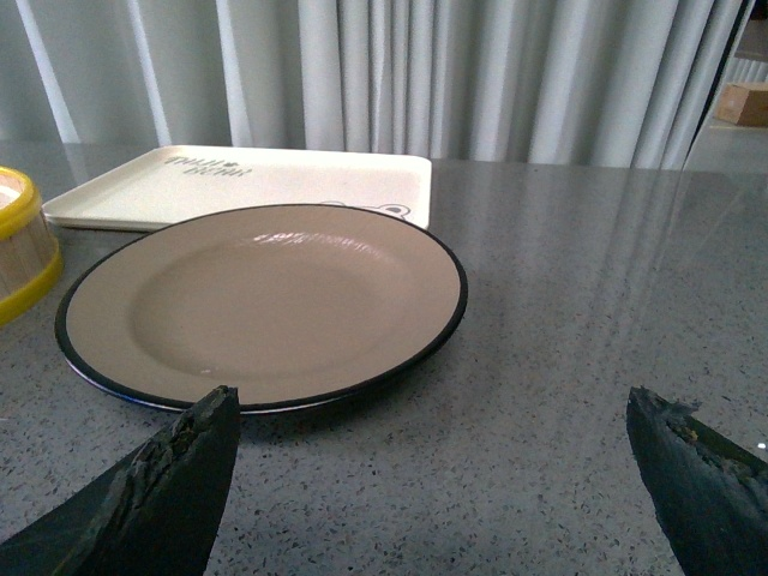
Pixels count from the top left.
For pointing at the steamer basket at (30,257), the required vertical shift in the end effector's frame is down.
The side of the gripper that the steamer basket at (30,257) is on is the left.
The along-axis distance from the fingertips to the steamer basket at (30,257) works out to 227 mm.
